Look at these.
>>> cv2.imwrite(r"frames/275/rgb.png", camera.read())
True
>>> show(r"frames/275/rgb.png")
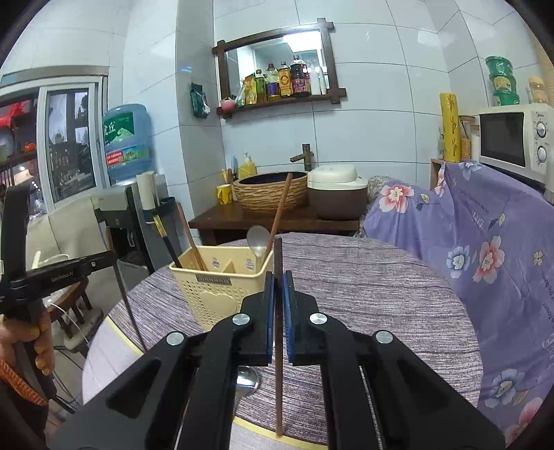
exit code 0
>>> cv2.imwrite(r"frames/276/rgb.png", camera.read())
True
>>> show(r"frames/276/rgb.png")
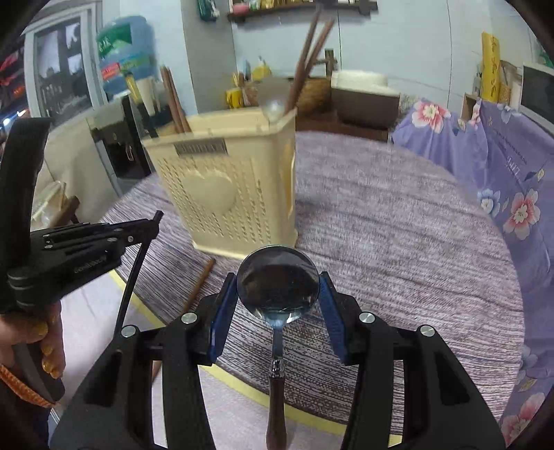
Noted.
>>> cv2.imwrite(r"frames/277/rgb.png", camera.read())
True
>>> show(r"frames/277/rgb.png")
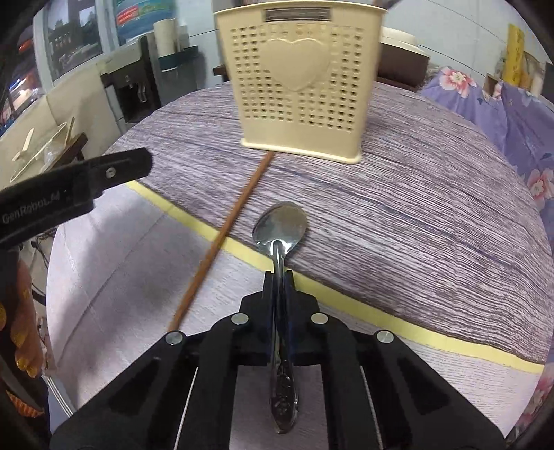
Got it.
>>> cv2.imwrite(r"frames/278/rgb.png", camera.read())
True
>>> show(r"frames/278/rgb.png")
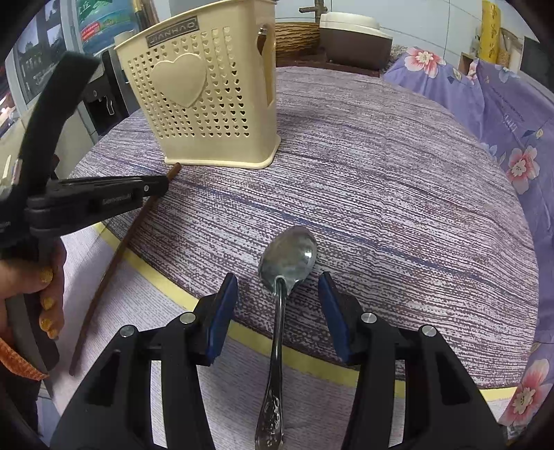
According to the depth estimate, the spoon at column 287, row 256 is 12 cm from the camera.
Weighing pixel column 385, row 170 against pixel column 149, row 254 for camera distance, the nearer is pixel column 149, row 254.
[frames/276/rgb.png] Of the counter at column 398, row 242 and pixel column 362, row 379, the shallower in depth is pixel column 362, row 379.
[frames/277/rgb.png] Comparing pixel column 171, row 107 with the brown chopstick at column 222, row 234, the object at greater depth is pixel column 171, row 107.
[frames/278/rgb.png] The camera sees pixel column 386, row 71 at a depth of 47 cm.
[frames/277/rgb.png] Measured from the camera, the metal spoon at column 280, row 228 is 15 cm away.
